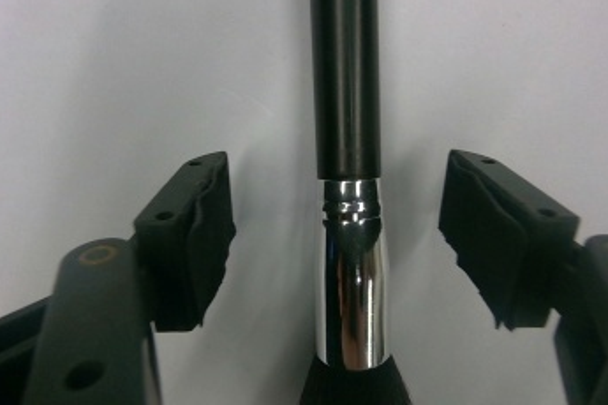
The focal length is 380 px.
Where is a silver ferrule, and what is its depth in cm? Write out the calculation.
Position in the image: (351, 259)
Endpoints: (349, 181), (353, 368)
Apparent size = √((353 - 349)² + (368 - 181)²) = 187 px
Real size ≈ 4.9 cm
Depth = focal length × real size / apparent size = 380 × 4.9 / 187 = 10.0 cm
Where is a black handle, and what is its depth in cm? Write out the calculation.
Position in the image: (344, 0)
Endpoints: (316, 81), (378, 79)
Apparent size = √((378 - 316)² + (81 - 79)²) = 62 px
Real size ≈ 1.5 cm
Depth = focal length × real size / apparent size = 380 × 1.5 / 62 = 9.2 cm
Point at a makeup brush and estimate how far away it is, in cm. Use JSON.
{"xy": [355, 377], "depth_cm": 10.0}
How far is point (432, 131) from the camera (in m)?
0.109
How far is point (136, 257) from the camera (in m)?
0.067
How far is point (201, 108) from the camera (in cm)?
10.5
